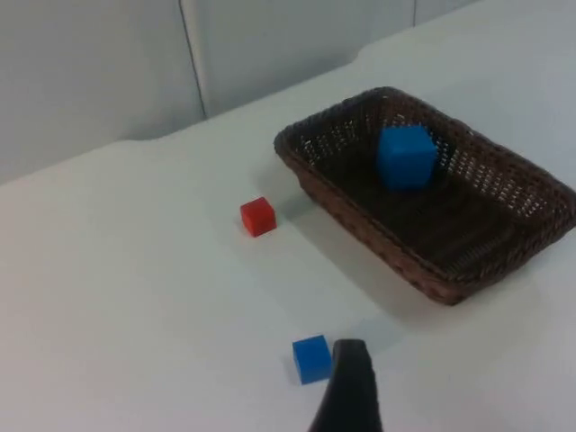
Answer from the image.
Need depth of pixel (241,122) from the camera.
0.772 meters.
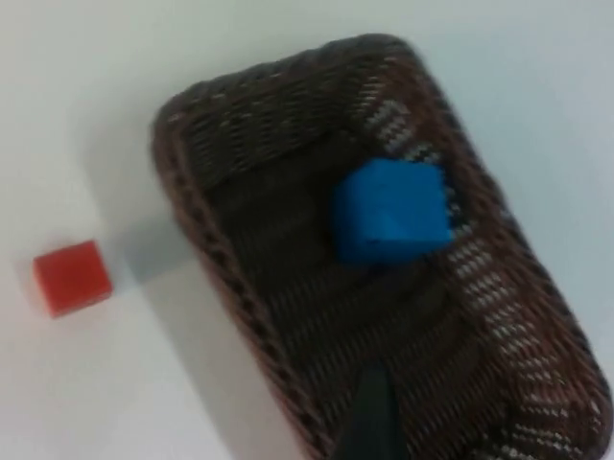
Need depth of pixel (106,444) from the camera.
0.303 meters.
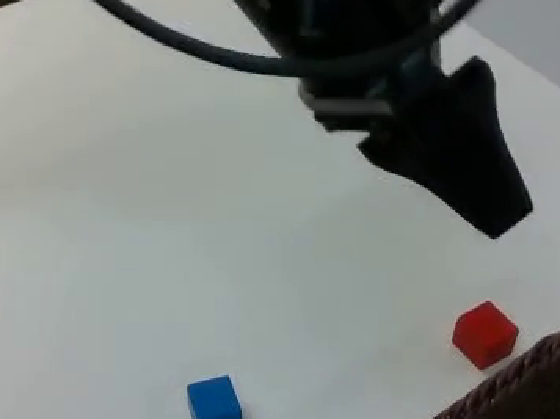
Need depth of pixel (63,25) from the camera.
0.897 meters.
